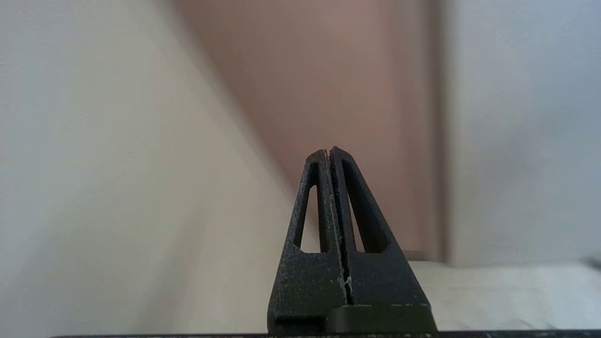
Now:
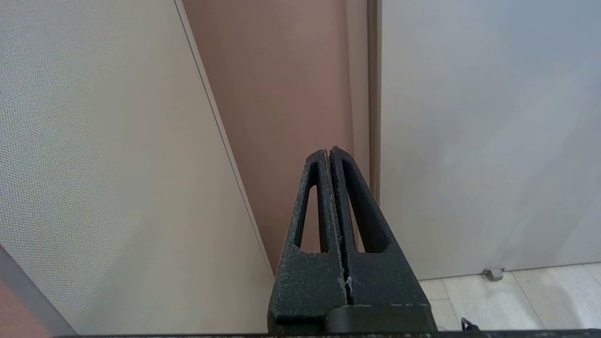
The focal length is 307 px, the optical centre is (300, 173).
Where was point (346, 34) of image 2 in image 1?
[397, 16]
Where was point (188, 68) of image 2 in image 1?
[204, 104]
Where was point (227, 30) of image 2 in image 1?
[245, 36]
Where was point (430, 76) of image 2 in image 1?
[528, 58]
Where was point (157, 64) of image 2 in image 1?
[161, 126]
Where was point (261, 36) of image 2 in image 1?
[287, 37]
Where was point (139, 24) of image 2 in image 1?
[127, 91]
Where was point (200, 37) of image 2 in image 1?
[218, 50]
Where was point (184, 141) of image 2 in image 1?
[211, 197]
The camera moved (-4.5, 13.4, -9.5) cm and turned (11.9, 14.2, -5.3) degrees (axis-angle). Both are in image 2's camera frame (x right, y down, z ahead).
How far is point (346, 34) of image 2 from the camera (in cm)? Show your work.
In image 1: (397, 16)
Lens distortion: small
With the camera's turn undone = (397, 16) rotated by (-11.9, -14.2, 5.3) degrees = (323, 100)
Shift in y = 100 - 34 = 66 px
Pixels from centre = 100 - 173 = -73 px
Depth = (focal length * move down - pixels from centre * move ahead) / shift = (307 * 13.4 - (-73) * (-9.5)) / 66 = (4113.8 - 693.5) / 66 = 3420.3 / 66 = 51.8 cm
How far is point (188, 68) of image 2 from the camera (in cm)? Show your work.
In image 1: (204, 104)
Lens distortion: small
With the camera's turn undone = (204, 104) rotated by (-11.9, -14.2, 5.3) degrees = (121, 152)
Shift in y = 152 - 68 = 84 px
Pixels from centre = 152 - 173 = -21 px
Depth = (focal length * move down - pixels from centre * move ahead) / shift = (307 * 13.4 - (-21) * (-9.5)) / 84 = (4113.8 - 199.5) / 84 = 3914.3 / 84 = 46.6 cm
